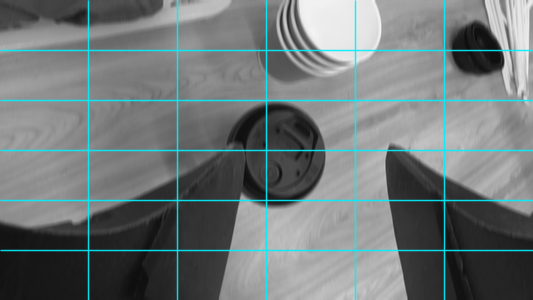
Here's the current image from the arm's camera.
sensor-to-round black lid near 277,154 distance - 283 millimeters
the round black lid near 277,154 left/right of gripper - left
